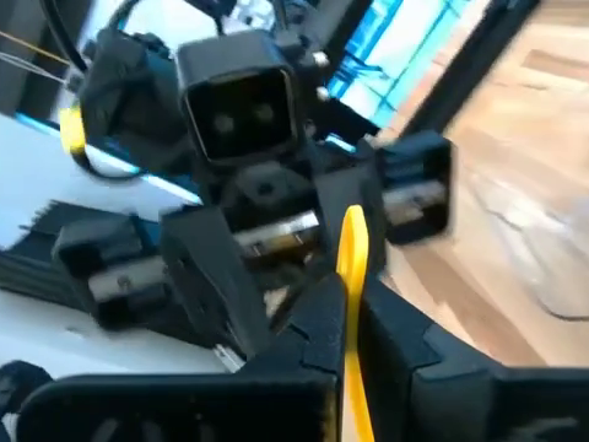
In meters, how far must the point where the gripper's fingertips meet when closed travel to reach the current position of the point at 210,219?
0.08

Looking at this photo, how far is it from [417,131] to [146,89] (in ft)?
1.64

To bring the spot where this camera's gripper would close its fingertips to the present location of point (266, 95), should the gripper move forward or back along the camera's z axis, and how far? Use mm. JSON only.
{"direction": "forward", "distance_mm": 64}

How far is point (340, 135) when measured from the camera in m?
0.95

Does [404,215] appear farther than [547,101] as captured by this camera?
No

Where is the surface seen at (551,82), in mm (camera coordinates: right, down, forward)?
(294, -158, 437)

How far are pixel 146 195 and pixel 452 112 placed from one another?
334.0 centimetres

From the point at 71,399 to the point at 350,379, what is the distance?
2.70 inches

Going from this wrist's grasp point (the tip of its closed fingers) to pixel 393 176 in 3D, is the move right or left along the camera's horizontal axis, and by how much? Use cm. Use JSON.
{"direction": "right", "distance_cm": 3.5}

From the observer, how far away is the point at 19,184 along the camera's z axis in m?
3.29

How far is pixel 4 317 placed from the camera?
2.24 metres

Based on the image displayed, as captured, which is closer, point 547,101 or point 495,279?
point 495,279

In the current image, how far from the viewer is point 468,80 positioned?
56.7 centimetres

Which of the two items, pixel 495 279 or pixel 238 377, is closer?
pixel 238 377

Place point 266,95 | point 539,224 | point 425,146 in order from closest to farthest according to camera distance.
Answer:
point 266,95, point 425,146, point 539,224

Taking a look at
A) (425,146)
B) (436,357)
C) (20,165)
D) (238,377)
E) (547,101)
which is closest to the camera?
(238,377)

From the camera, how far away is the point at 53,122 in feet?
10.99

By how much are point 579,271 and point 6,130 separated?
12.936 ft

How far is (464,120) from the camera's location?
55.1cm

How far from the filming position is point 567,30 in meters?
0.45

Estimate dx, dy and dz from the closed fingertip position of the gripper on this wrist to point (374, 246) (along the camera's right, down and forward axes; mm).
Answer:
(22, -7, 76)

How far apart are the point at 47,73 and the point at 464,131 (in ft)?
11.33

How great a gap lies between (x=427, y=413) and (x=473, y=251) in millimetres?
427

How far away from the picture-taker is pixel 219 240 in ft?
0.53

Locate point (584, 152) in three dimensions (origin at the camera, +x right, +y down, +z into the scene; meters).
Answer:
(0.277, -0.065, 0.363)

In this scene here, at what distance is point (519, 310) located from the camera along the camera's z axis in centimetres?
35.6

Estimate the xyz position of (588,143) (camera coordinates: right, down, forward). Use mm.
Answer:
(282, -75, 365)
